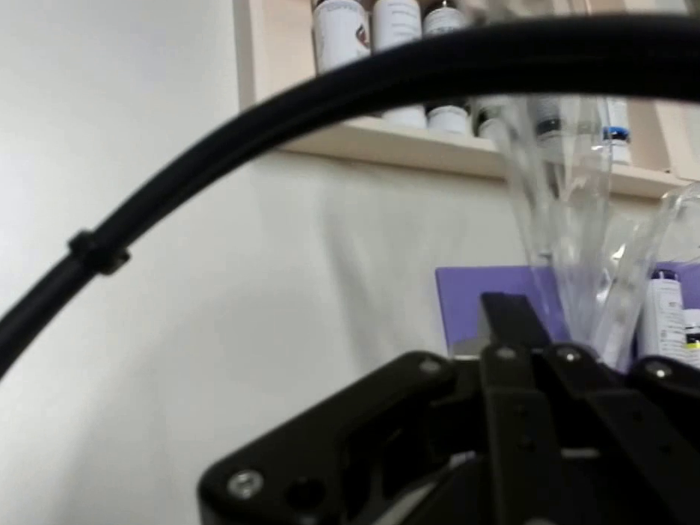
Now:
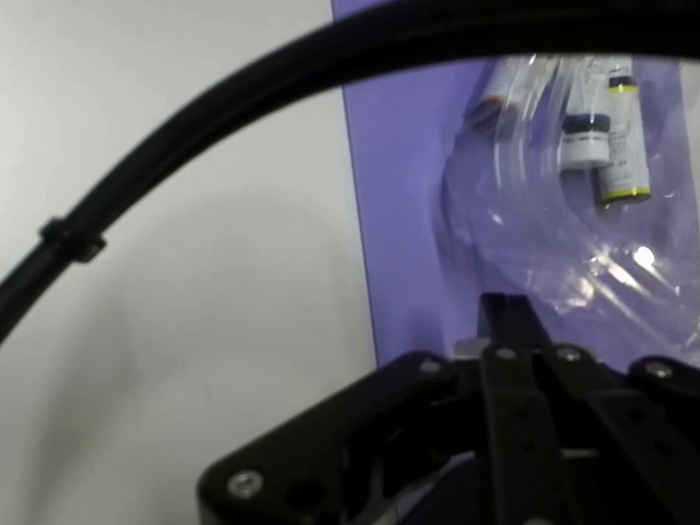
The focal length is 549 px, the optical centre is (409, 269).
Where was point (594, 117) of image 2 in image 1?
hidden
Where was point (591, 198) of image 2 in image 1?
hidden
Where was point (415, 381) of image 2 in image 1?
on the gripper
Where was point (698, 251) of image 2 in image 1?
out of view
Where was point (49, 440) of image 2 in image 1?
out of view
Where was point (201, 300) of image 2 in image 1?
out of view
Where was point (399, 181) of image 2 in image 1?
hidden
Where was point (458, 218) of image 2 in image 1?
hidden
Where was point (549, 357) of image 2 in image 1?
on the gripper
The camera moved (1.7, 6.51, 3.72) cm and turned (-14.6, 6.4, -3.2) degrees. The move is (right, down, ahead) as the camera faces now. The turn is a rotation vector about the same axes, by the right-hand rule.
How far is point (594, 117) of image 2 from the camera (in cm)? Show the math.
In image 1: hidden, so can't triangulate
Estimated depth ≈ 26.6 cm
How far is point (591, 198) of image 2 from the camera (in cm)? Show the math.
In image 1: hidden, so can't triangulate
Estimated depth ≈ 28.6 cm
